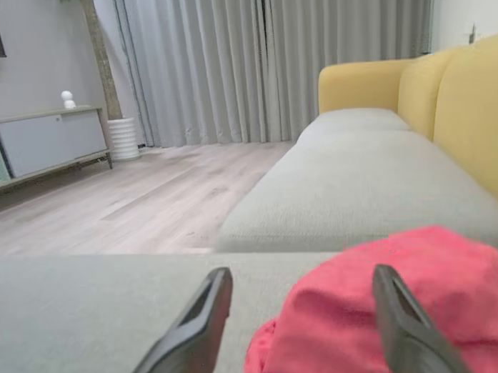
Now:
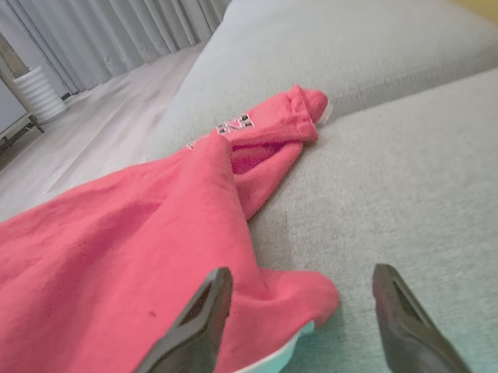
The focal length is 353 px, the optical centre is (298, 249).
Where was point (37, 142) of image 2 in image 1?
[103, 175]
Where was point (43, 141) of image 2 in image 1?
[110, 175]
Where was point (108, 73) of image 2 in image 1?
[184, 141]
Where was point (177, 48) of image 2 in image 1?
[249, 140]
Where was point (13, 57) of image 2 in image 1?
[114, 103]
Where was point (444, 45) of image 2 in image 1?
[471, 222]
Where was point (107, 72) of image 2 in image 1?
[184, 139]
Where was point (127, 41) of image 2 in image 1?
[210, 122]
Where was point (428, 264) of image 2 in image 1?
hidden
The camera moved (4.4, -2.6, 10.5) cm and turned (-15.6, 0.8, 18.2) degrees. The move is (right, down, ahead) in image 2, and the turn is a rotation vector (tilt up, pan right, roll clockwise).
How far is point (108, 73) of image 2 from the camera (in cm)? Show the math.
Match in image 1: (184, 141)
Lens distortion: small
With the camera's turn undone = (184, 141) rotated by (15.6, -0.8, -18.2) degrees = (117, 74)
Disparity in x = 117 − 108 = 9 px, too small to triangulate
Depth by eye ≈ 322.4 cm
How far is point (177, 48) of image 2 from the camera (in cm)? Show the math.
Match in image 1: (249, 140)
Lens distortion: small
With the camera's turn undone = (249, 140) rotated by (15.6, -0.8, -18.2) degrees = (185, 49)
Disparity in x = 185 − 177 = 8 px, too small to triangulate
Depth by eye ≈ 313.3 cm
